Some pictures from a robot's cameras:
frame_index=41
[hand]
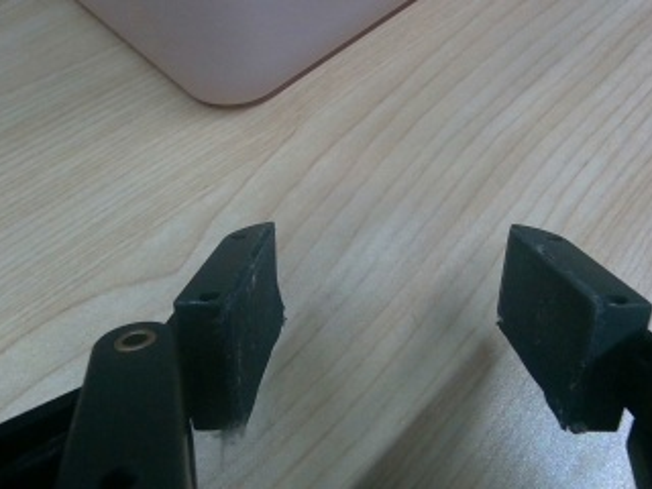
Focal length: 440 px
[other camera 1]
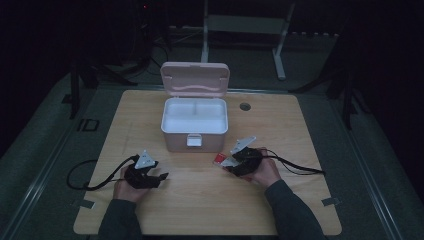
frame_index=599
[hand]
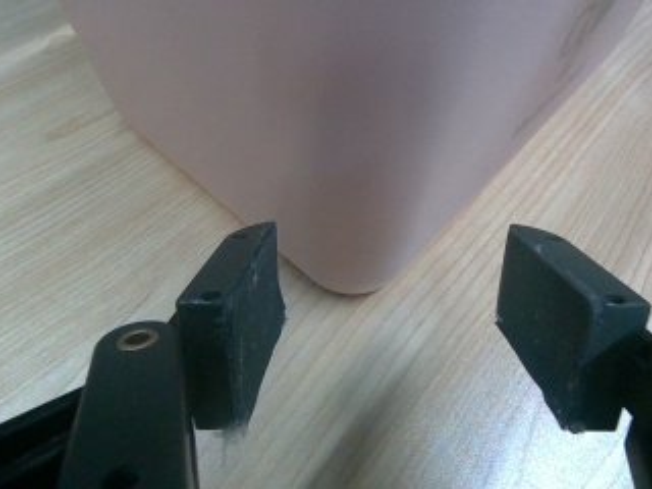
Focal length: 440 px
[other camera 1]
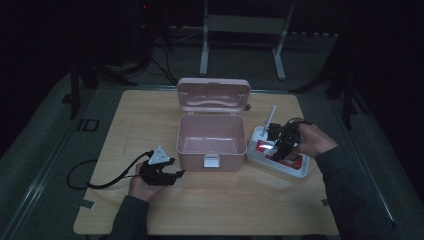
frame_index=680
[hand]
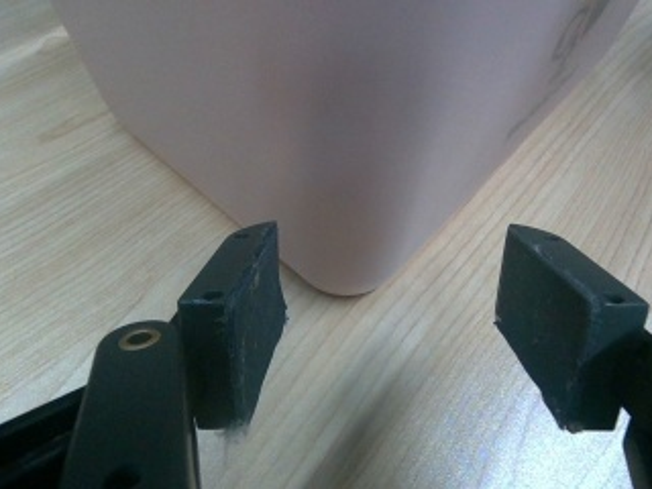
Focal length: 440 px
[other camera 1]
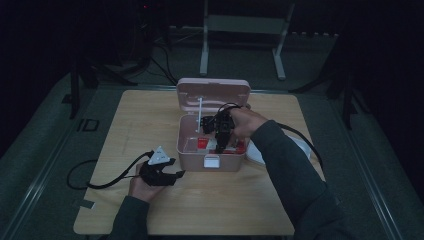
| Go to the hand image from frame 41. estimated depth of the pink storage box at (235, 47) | 13 centimeters |
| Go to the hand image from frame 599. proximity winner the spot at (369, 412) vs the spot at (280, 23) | The spot at (280, 23) |
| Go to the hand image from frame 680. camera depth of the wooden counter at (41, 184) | 18 centimeters |
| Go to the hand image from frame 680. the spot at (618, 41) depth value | 24 centimeters |
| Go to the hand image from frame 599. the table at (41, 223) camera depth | 17 centimeters |
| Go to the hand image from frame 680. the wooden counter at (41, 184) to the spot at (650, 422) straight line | 21 centimeters |
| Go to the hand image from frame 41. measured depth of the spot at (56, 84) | 16 centimeters |
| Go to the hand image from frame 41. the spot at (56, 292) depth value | 12 centimeters |
